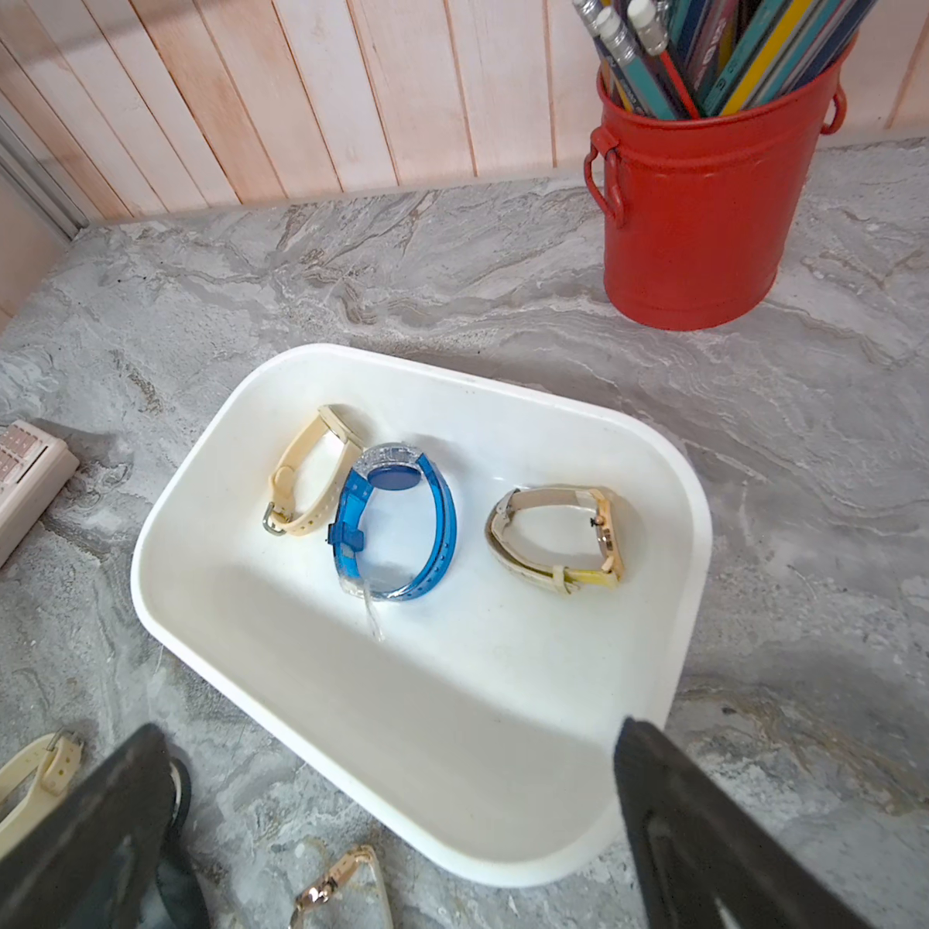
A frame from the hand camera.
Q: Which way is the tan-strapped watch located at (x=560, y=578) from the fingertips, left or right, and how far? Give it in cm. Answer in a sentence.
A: Taken left-right from the claw, the tan-strapped watch located at (x=560, y=578) is located 7 cm right.
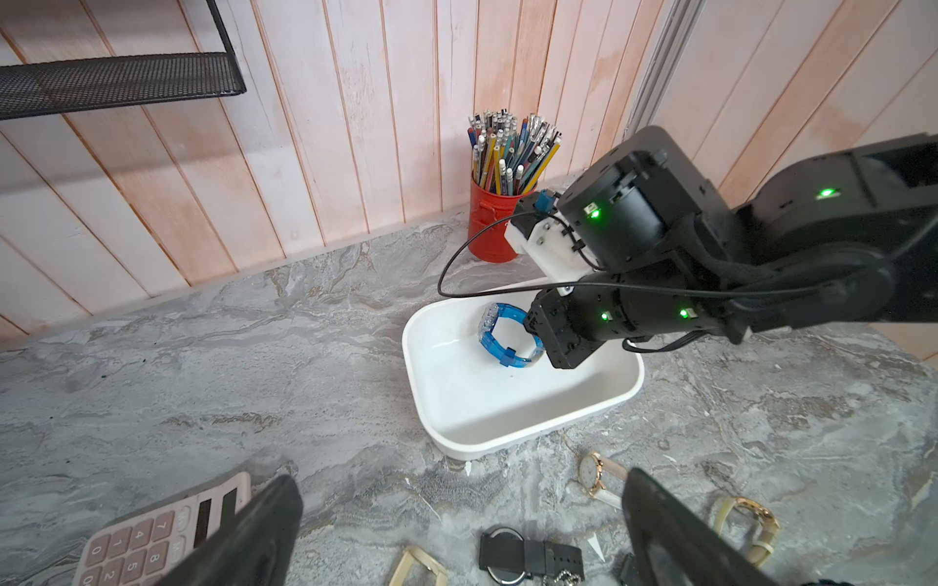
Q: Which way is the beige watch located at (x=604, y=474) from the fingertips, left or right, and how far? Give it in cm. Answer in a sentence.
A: Taken left-right from the claw, the beige watch located at (x=604, y=474) is located 15 cm right.
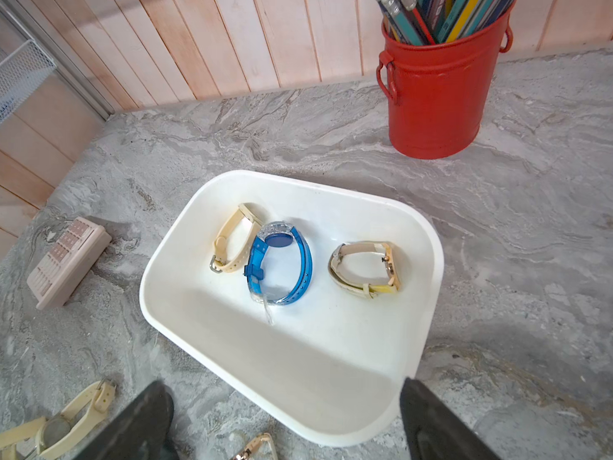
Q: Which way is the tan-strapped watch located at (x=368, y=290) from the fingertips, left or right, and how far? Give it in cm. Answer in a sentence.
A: Taken left-right from the claw, the tan-strapped watch located at (x=368, y=290) is located 7 cm right.
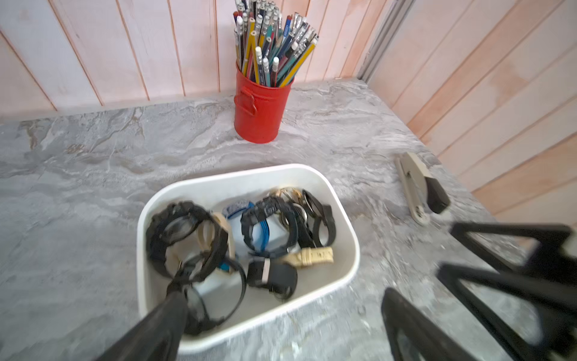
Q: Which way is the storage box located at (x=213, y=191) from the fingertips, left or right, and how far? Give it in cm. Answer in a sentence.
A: Taken left-right from the claw, the storage box located at (x=213, y=191) is located 9 cm left.
